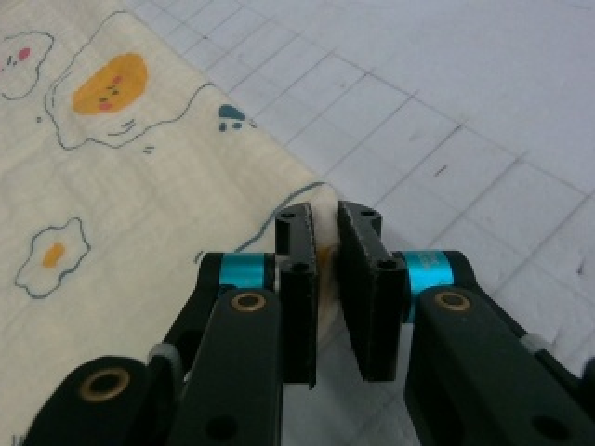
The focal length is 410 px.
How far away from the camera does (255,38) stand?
0.556ft

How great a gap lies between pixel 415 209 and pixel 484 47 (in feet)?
0.21

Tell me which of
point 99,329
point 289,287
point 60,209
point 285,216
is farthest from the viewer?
point 60,209

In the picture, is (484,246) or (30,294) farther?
(30,294)

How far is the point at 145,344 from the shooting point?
0.10 m

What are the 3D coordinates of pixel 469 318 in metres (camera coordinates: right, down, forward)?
(0.027, 0.015, 0.064)

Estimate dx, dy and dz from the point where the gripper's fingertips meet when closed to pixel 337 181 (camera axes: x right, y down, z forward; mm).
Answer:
(8, -19, 14)

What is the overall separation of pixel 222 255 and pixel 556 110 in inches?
4.13

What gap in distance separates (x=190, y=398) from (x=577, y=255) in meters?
0.10

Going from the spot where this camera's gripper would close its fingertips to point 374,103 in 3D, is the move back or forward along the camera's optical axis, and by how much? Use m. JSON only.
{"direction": "forward", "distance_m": 0.025}

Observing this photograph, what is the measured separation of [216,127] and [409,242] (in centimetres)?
8.2

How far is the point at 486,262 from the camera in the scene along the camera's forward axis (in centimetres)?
10.4

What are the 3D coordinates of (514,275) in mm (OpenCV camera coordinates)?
(53, 13, 101)

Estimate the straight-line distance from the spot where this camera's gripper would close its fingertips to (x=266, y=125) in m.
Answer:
0.06

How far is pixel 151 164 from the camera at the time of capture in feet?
0.49

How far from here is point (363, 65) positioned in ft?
0.48

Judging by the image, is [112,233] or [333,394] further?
[112,233]

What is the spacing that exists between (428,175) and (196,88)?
0.10 metres

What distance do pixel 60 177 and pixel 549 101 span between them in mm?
176

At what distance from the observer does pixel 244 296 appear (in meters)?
0.07

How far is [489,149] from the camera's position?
0.390 ft

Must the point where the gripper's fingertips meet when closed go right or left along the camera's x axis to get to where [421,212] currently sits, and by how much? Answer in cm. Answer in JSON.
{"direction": "right", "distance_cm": 3.0}

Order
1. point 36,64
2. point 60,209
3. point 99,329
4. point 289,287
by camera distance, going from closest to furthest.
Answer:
point 289,287, point 99,329, point 60,209, point 36,64

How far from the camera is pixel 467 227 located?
0.360 ft

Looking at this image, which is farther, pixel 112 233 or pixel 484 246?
pixel 112 233

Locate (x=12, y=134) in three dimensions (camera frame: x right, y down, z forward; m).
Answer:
(-0.134, -0.041, 0.183)

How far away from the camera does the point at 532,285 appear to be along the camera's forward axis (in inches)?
3.91
